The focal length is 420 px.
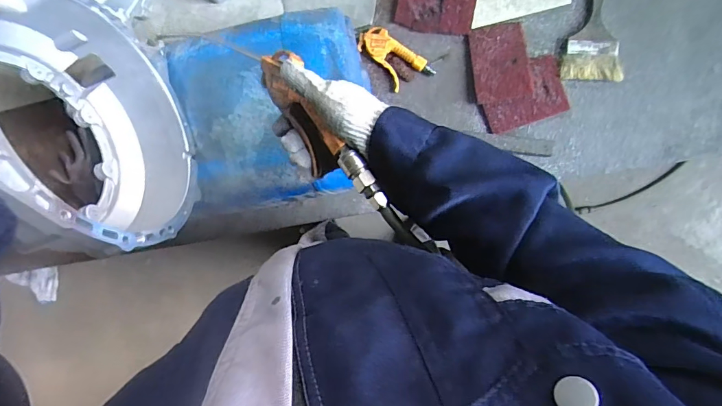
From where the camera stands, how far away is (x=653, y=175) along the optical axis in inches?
51.78

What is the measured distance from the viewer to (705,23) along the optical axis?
82.9 centimetres

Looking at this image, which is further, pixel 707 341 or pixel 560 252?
pixel 560 252

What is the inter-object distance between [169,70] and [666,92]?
91.9 centimetres

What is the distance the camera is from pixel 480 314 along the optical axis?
193mm

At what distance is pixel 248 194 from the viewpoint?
2.207 feet

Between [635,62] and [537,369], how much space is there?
87.8 centimetres

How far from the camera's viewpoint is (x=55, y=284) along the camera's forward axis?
142.7cm

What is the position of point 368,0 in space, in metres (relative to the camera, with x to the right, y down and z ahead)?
(0.014, -0.410, 0.851)

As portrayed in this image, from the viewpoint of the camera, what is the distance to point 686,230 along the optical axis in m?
1.32

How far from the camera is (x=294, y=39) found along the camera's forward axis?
0.62 meters

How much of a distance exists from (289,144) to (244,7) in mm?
601

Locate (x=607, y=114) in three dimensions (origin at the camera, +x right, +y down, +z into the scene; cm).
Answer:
(48.5, -17.5, 83.2)

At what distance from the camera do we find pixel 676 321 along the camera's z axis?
224mm

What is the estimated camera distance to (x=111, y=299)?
1471 mm

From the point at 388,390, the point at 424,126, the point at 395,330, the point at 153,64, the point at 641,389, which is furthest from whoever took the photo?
the point at 153,64

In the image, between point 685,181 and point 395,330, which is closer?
point 395,330

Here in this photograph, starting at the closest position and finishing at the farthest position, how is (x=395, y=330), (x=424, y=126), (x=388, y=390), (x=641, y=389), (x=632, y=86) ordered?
1. (x=641, y=389)
2. (x=388, y=390)
3. (x=395, y=330)
4. (x=424, y=126)
5. (x=632, y=86)

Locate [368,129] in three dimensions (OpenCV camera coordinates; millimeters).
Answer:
(7, -65, 376)

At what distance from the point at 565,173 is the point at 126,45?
0.79 m

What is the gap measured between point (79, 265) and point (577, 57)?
1.60 metres

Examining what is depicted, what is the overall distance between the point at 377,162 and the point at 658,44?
0.76 metres

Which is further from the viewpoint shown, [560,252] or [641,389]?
[560,252]
